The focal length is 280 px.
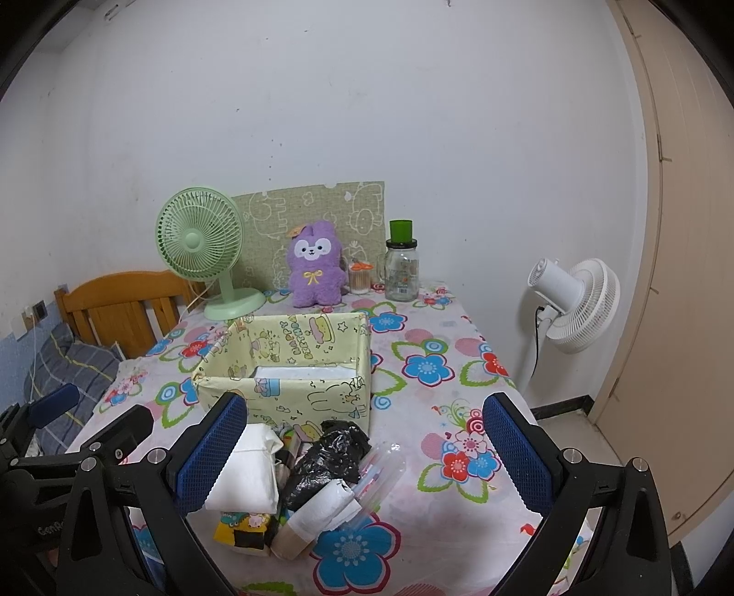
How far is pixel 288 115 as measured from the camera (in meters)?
0.597

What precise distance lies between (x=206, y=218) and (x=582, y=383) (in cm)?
158.3

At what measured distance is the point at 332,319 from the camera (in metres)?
0.401

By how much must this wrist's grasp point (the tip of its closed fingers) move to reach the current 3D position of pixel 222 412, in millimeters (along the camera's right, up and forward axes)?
(-53, 1, -40)

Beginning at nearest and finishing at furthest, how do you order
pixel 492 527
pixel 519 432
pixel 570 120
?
pixel 519 432 → pixel 492 527 → pixel 570 120

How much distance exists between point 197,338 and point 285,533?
1.649 ft

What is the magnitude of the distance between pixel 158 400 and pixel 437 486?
0.445 metres

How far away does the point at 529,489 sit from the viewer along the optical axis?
65 mm

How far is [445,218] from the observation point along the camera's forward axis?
0.730 meters

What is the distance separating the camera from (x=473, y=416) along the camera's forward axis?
0.332 metres

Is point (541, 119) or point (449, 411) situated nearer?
point (449, 411)

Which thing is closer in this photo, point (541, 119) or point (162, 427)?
point (162, 427)

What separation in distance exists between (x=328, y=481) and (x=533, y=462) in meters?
0.214

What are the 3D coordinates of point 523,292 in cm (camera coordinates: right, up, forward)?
(52.0, 7.0, 82.2)

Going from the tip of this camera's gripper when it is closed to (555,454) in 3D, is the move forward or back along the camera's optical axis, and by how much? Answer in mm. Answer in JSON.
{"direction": "back", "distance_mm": 66}

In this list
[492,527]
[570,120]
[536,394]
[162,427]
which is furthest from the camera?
[536,394]

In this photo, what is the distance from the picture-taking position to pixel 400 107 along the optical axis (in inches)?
23.47

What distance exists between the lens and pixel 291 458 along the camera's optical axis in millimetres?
265

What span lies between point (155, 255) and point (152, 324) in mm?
278

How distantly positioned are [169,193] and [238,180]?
9.95 inches

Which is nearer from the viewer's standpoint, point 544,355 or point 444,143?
point 444,143

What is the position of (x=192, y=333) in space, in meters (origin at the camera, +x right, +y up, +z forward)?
(-0.405, -0.047, 0.577)

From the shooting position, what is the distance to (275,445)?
0.238m

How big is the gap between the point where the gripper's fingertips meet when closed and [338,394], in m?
0.148

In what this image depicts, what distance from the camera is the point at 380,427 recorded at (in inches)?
12.97

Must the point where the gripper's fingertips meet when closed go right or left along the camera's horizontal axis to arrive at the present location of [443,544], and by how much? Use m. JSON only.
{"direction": "right", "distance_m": 0.071}

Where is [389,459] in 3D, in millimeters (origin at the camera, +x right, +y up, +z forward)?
(26, -150, 264)
